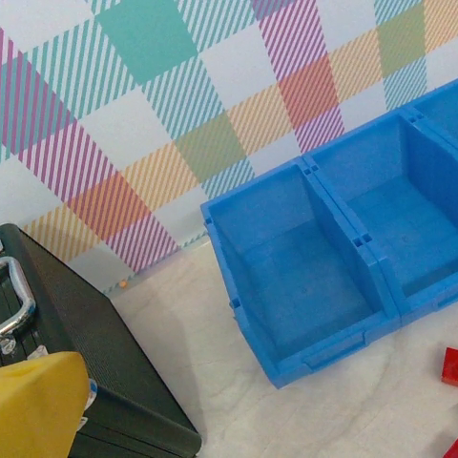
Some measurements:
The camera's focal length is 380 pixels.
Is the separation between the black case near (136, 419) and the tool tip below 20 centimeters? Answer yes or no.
No.

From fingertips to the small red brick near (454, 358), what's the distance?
35.3 centimeters.

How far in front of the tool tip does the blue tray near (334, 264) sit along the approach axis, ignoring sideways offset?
37.1 centimeters.

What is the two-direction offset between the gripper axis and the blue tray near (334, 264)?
8.7 centimeters to the right, then 19.4 centimeters down.

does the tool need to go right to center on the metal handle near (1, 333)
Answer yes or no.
No.

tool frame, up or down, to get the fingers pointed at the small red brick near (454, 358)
Down.

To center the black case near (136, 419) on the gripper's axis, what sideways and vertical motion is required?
11.3 centimeters to the left, then 20.8 centimeters down.

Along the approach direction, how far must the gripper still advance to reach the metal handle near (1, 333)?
16.7 centimeters.

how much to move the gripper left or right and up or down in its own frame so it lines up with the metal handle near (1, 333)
22.0 centimeters to the left, then 13.6 centimeters down.

